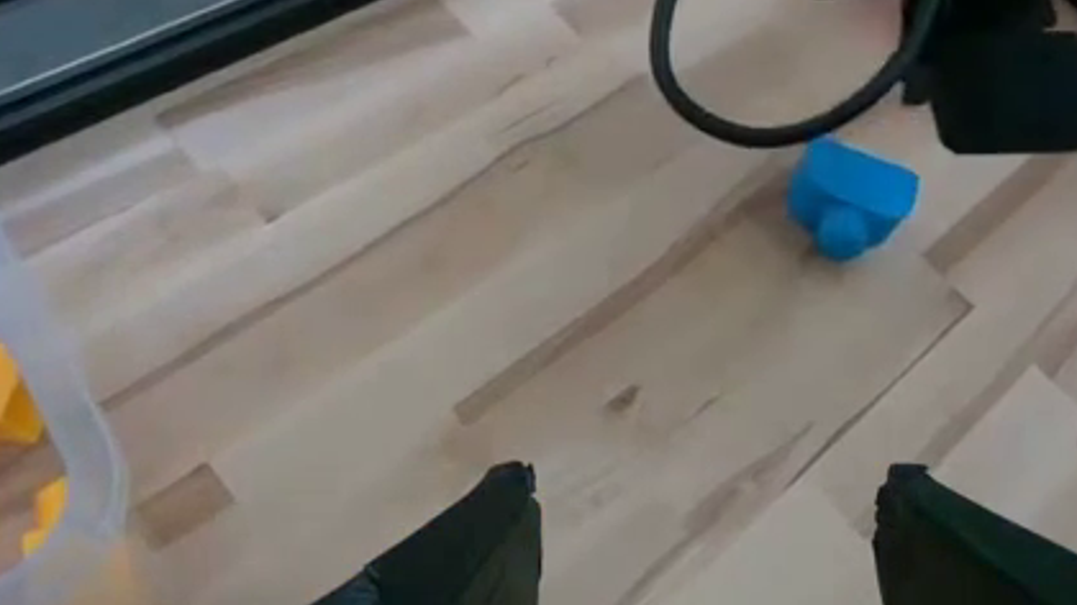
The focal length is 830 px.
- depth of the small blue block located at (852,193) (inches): 17
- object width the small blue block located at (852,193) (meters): 0.06
